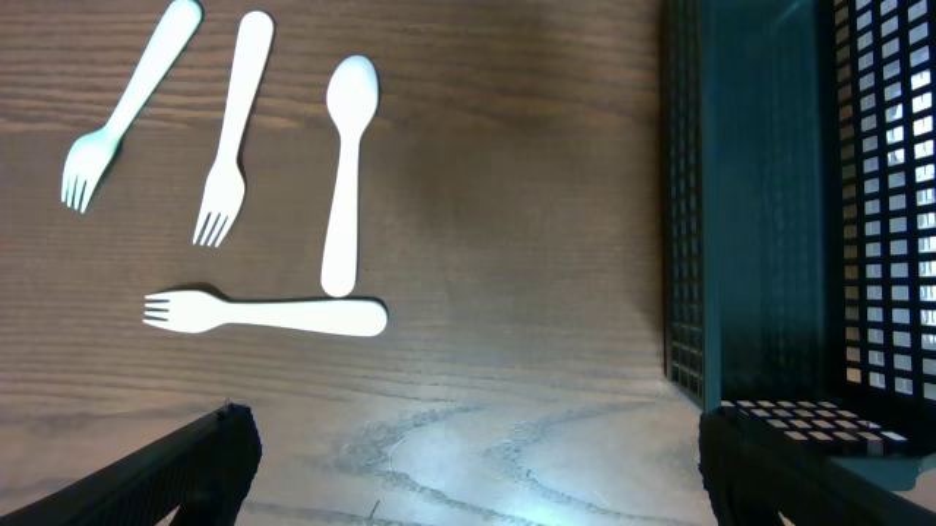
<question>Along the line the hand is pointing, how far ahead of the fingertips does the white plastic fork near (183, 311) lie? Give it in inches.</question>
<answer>7.5 inches</answer>
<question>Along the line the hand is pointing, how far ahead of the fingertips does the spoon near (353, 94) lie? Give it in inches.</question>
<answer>10.2 inches</answer>
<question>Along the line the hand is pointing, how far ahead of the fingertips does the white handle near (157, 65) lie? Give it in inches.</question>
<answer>10.7 inches</answer>
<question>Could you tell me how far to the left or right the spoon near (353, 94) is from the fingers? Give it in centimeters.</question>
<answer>left: 7.8 centimeters</answer>
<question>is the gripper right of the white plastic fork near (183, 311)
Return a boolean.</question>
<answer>true</answer>
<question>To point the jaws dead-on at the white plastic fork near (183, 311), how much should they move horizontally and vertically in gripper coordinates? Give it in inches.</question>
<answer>left: 7.3 inches; down: 3.6 inches</answer>
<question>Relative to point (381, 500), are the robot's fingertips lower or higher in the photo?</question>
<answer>higher</answer>
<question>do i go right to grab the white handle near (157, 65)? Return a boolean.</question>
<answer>false</answer>
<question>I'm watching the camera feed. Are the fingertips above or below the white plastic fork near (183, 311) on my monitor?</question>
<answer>below</answer>
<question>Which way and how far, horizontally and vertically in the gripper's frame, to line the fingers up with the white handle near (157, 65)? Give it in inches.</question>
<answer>left: 8.3 inches; up: 2.1 inches</answer>
